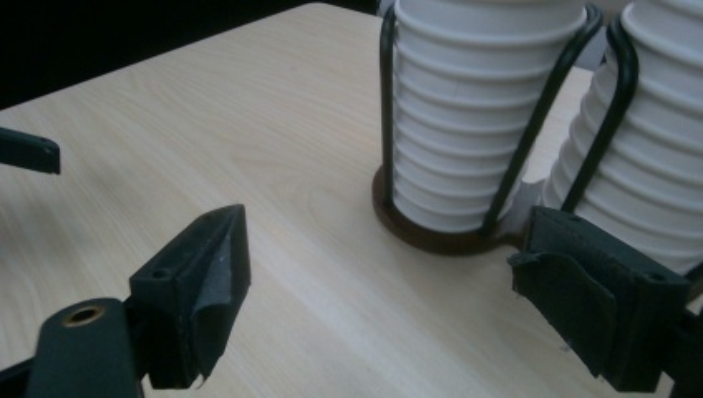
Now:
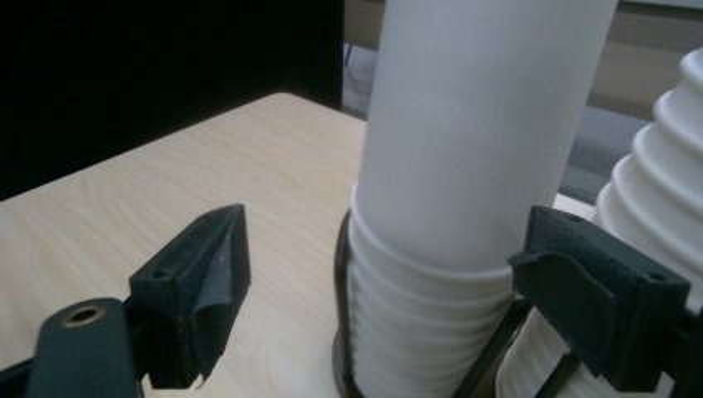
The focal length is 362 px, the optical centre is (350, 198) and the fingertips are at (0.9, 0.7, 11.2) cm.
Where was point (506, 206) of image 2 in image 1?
out of view
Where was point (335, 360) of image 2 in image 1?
[376, 193]
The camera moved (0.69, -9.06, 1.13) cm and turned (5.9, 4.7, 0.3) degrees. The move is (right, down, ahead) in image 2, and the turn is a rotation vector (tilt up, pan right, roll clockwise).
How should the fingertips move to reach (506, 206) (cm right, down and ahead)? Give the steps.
In image 1: out of view, so can't triangulate
Estimated depth ~ 12.8 cm
Right of the camera = (x - centre x) * depth / focal length = (506 - 350) * 12.8 / 362 = 5.5 cm
Down from the camera = (y - centre y) * depth / focal length = (206 - 198) * 12.8 / 362 = 0.3 cm
From the fingertips = (right, down, depth) - fingertips = (5.5, 0.3, 12.8) - (0.9, 0.7, 11.2) = (4.6, -0.4, 1.6) cm
Between the fingers? no
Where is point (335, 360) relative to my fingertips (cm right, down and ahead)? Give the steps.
In image 1: (376, 193)
Lens distortion: small
Corrected for the turn = (376, 193) rotated by (-5.9, -4.7, -0.3) degrees = (346, 230)
Shift in y = 230 - 360 = -130 px
Pixels from centre = 230 - 198 = 32 px
Depth = (focal length * move down - pixels from centre * move ahead) / shift = (362 * (-9.06) - 32 * 1.13) / (-130) = (-3279.72 - 36.16) / (-130) = -3315.88 / (-130) = 25.5 cm
Right of the camera = (x - centre x) * depth / focal length = (335 - 350) * 25.5 / 362 = -1.1 cm
Down from the camera = (y - centre y) * depth / focal length = (360 - 198) * 25.5 / 362 = 11.4 cm
From the fingertips = (right, down, depth) - fingertips = (-1.1, 11.4, 25.5) - (0.9, 0.7, 11.2) = (-2.0, 10.7, 14.3) cm
Between the fingers? no
